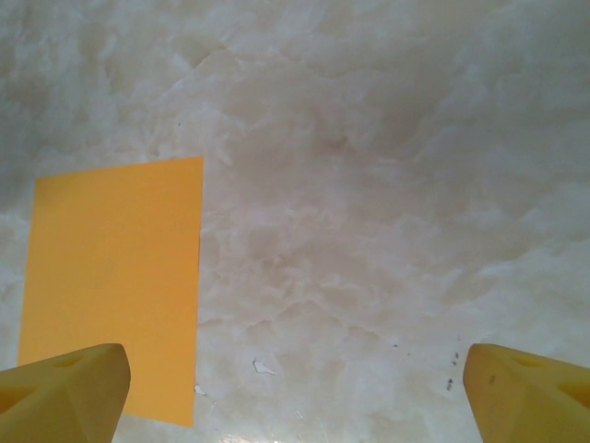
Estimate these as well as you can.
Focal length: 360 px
the orange sheet @ (115, 285) z-depth (inches) = 11
lens-to-spot at (266, 417) distance (inches) = 9
the spot at (99, 390) camera distance (inches) = 3
the spot at (49, 283) depth (inches) = 13
farther object (the spot at (416, 50) | the spot at (501, 248)) = spot at (416, 50)
